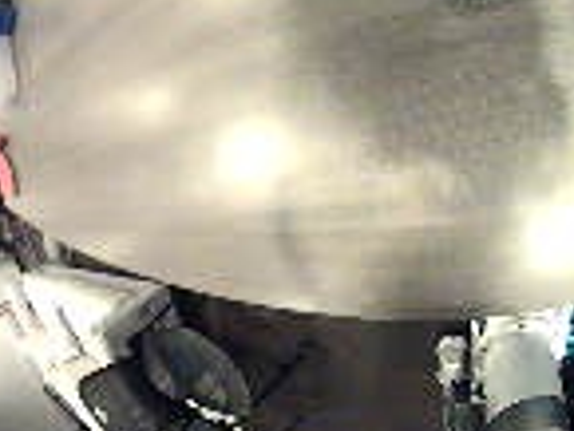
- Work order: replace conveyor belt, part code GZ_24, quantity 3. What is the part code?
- The part code is GZ_24.
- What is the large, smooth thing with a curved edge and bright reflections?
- A tabletop
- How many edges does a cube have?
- A cube has 12 edges.
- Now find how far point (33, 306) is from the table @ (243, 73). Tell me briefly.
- Between the table @ (243, 73) and point (33, 306), the distance is 3183 millimetres.
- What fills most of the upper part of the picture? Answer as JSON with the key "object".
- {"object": "table"}
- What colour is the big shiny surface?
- The big shiny surface is a greyish beige.
